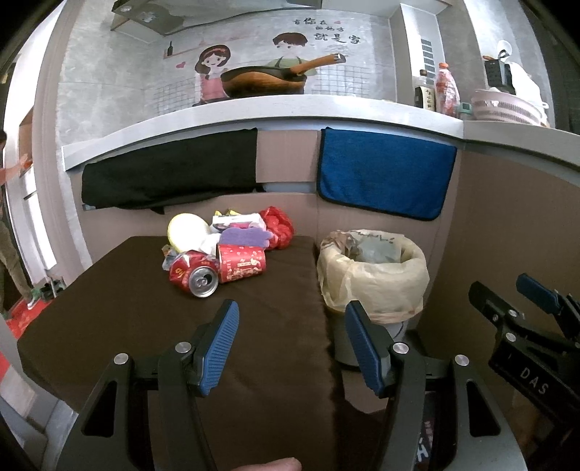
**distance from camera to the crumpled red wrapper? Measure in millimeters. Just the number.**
503

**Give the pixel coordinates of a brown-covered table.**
(145, 326)

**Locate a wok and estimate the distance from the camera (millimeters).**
(265, 79), 540 mm

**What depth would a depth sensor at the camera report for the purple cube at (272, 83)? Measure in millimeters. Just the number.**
not in view

